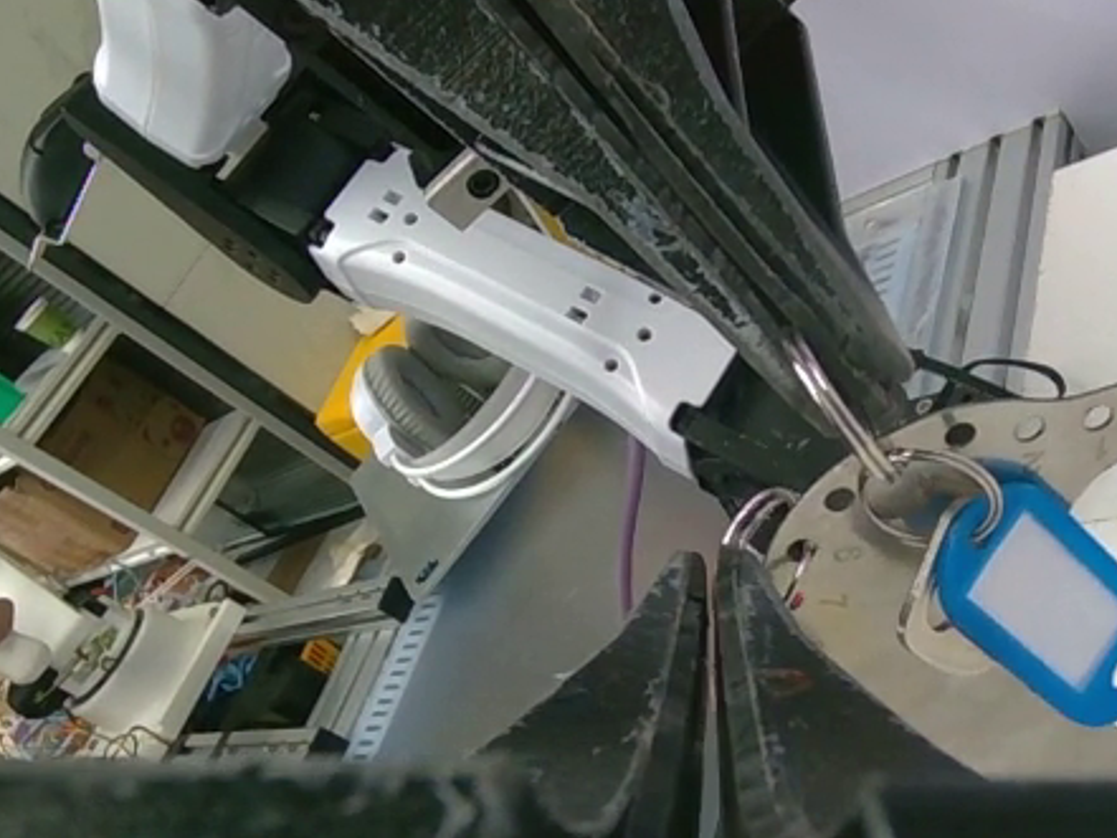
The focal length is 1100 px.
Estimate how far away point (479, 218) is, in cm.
48.2
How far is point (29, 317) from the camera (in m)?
2.475
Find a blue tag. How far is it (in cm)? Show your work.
Location: (1037, 591)
Endpoints: (996, 659), (1106, 550)
Size in the image = sqrt((1106 - 996)^2 + (659 - 550)^2) = 155 px
True size ≈ 2.2 cm
Depth = focal length * true size / size in the image = 1100 * 2.2 / 155 = 15.6 cm
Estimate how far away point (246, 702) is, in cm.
93.5
